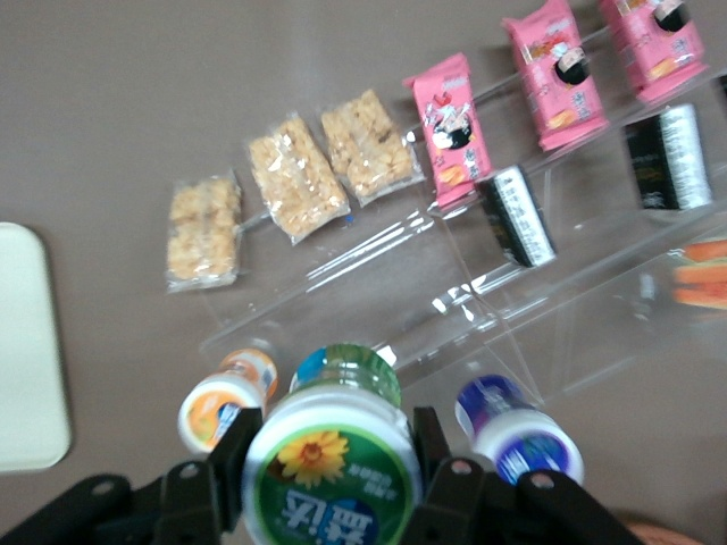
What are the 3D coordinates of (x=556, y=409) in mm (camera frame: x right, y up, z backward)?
(206, -150, -478)

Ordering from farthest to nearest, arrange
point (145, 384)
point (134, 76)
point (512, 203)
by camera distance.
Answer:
point (145, 384)
point (134, 76)
point (512, 203)

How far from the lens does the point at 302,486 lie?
123 millimetres

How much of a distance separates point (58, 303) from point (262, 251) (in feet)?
0.745

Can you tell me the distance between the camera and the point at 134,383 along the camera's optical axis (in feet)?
1.544

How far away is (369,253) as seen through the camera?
45.7 cm

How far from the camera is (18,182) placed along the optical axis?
1.469 ft

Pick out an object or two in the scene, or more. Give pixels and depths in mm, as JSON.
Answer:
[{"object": "gum", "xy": [331, 470], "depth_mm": 123}]

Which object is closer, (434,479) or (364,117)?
(434,479)

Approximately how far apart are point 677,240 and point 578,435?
0.880ft

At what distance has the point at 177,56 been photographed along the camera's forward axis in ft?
1.428

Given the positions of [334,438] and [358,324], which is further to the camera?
[358,324]

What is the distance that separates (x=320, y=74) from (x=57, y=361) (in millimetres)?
412

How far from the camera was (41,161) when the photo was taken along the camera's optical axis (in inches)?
17.55

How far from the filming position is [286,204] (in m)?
0.414

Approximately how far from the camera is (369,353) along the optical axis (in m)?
0.192

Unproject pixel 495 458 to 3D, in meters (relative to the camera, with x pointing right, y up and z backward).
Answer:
(0.070, -0.102, -0.239)

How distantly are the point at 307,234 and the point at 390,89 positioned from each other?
0.172 m
